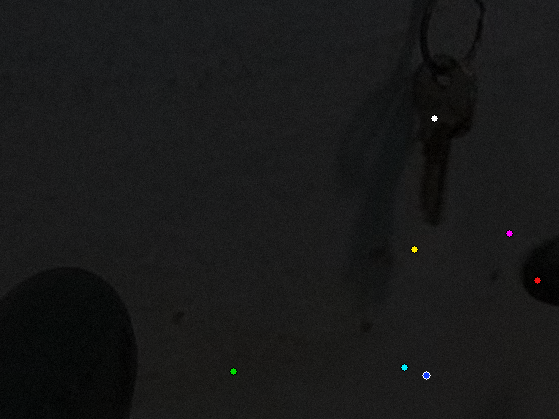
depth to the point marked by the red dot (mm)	167
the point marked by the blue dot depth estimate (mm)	291
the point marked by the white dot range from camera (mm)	256
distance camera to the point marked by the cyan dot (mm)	285
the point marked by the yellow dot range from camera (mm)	269
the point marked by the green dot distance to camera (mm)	253
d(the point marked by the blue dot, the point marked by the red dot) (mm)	132
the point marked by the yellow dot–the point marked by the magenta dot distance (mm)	40
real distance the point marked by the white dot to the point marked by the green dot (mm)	101
